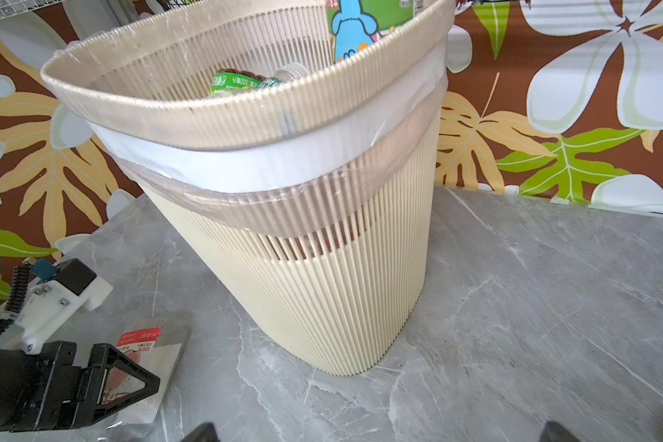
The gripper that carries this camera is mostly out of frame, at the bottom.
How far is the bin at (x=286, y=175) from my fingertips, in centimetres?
11.8 centimetres.
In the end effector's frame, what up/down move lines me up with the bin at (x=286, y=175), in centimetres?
Up by 5.2 centimetres.
